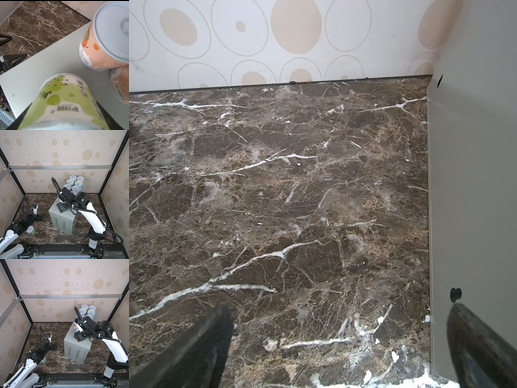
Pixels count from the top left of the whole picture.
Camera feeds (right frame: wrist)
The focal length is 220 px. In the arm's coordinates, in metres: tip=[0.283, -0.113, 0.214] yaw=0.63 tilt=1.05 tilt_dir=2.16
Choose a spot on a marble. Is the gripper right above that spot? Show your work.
Marble: pixel (249, 201)
Where the gripper would land: (324, 337)
Gap right in the picture ≈ -0.125 m
Gap up in the picture ≈ 0.175 m
Picture right, in the arm's axes = (cos(yaw), sin(yaw)) = (cos(0.63), sin(0.63)) = (0.808, 0.589)
Picture up, in the arm's axes = (-sin(yaw), cos(yaw)) = (-0.589, 0.808)
Move = gap right × picture right + gap up × picture up = -0.125 × (0.808, 0.589) + 0.175 × (-0.589, 0.808) = (-0.204, 0.068) m
Goal = tip + move = (0.283, -0.113) + (-0.204, 0.068) = (0.079, -0.045) m
Length of the move = √((-0.204)² + 0.068²) = 0.215 m
Lined up (within 0.02 m)? 0.215 ≥ 0.02, so no
